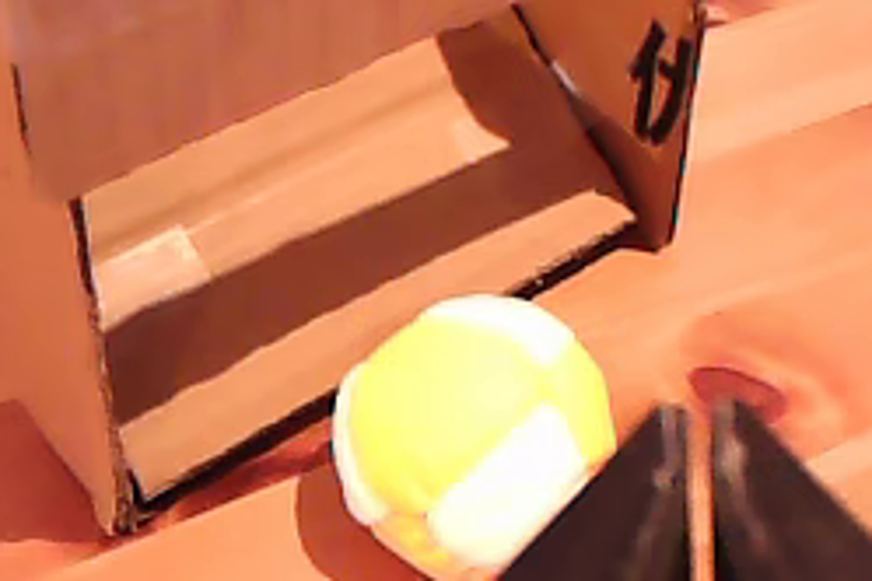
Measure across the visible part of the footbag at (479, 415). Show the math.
True size ~ 5.7 cm
Endpoints: (370, 530), (566, 325)
Size in the image = sqrt((566 - 370)**2 + (530 - 325)**2) = 284 px
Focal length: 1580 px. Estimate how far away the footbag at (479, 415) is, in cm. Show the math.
Depth = focal length * true size / size in the image = 1580 * 5.7 / 284 = 31.7 cm
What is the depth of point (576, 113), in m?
0.400
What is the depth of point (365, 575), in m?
0.327
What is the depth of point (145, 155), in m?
0.267
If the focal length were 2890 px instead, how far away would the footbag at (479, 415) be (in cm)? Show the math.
Depth = focal length * true size / size in the image = 2890 * 5.7 / 284 = 58.0 cm
